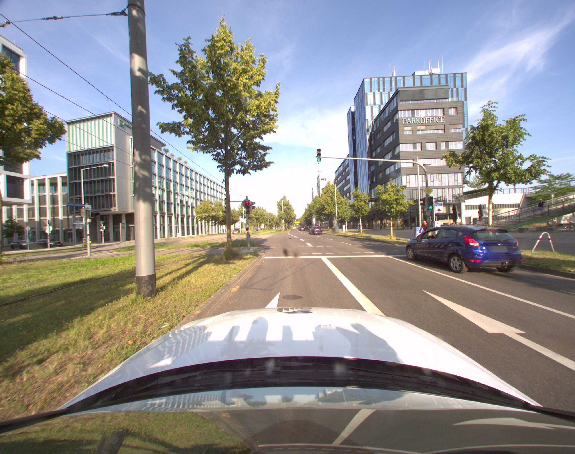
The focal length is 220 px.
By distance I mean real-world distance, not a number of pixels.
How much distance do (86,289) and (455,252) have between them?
34.4 feet

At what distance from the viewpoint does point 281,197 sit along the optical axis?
66527 mm

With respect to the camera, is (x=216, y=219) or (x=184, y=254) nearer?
(x=184, y=254)

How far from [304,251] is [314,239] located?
10895 mm

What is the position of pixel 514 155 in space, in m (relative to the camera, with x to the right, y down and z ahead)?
(9.46, -2.95, 9.12)

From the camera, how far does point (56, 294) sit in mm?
5218

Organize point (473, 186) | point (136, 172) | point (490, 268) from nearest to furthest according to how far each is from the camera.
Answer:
point (136, 172), point (490, 268), point (473, 186)

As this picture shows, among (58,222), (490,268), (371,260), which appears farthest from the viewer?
(58,222)

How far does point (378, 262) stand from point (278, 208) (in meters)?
59.4

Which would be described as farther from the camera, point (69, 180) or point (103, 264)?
point (69, 180)

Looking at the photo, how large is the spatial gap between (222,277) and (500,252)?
747cm

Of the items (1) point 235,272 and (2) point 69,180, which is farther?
(2) point 69,180

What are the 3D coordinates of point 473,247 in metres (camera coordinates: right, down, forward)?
(5.13, 0.61, 6.05)

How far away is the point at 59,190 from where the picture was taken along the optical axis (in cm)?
5690

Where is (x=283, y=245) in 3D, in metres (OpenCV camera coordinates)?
(-0.63, 1.56, 17.57)

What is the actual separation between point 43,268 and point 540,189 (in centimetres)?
5677

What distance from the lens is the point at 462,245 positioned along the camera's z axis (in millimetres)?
6426

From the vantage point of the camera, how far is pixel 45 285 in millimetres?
6103

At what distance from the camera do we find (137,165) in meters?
4.20

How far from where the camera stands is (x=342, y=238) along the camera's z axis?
2427 cm

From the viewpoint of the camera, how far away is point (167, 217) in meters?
70.2

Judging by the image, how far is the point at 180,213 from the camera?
232 ft

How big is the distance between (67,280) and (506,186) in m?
16.0
